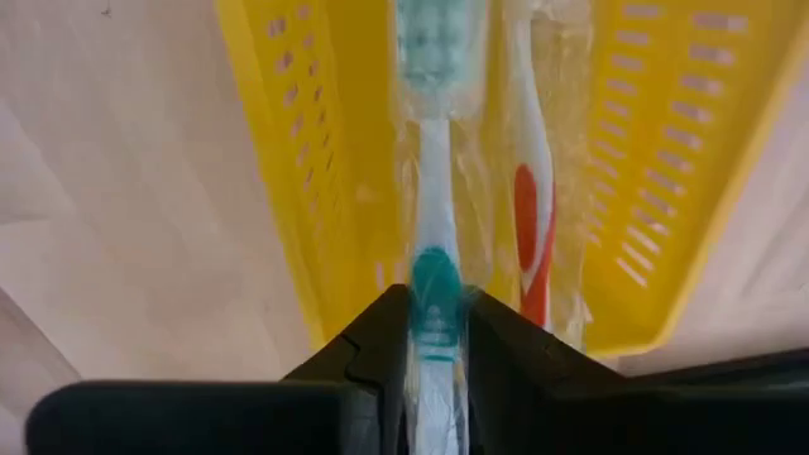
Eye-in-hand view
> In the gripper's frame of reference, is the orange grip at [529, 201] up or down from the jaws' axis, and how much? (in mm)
up 24
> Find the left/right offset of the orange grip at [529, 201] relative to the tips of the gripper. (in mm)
right 23
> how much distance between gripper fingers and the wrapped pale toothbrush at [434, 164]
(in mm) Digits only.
37
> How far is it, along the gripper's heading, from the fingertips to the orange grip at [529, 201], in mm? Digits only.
10
